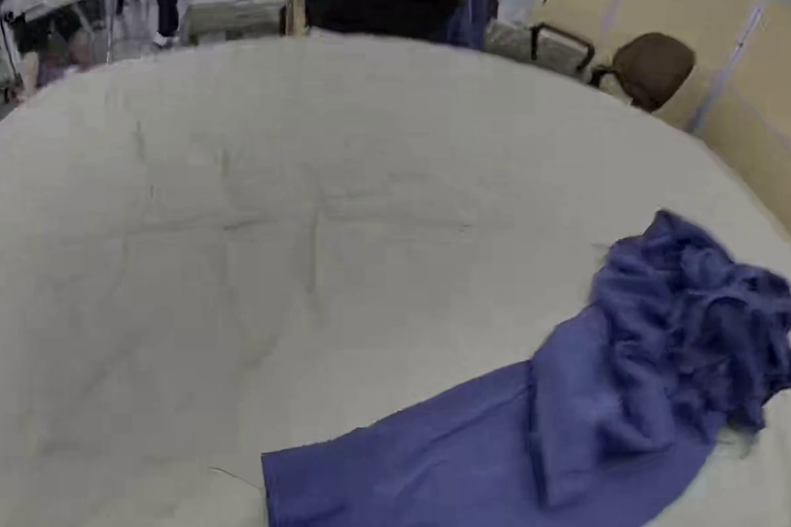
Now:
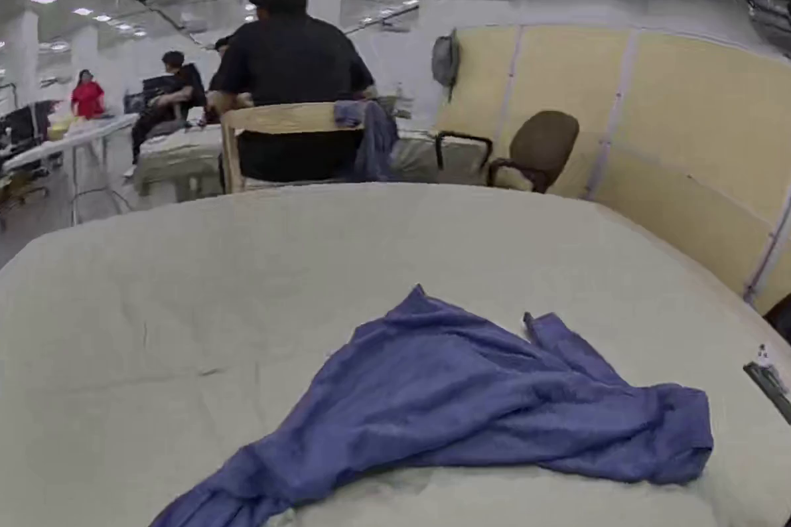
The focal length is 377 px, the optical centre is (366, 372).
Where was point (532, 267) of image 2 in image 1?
[657, 187]
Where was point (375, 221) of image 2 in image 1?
[474, 87]
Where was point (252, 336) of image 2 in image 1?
[309, 188]
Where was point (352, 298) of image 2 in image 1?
[453, 163]
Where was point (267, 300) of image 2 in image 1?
[334, 146]
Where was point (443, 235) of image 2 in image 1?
[557, 121]
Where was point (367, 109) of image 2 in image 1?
out of view
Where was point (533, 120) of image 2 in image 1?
[644, 39]
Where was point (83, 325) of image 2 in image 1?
[81, 170]
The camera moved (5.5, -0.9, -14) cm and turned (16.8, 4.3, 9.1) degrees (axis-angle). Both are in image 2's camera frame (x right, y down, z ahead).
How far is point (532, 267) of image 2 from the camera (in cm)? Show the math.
In image 1: (657, 187)
Lens distortion: too large to triangulate
Depth by eye ≈ 67.5 cm
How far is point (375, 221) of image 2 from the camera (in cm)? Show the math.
In image 1: (474, 87)
Lens distortion: too large to triangulate
Depth by eye ≈ 77.8 cm
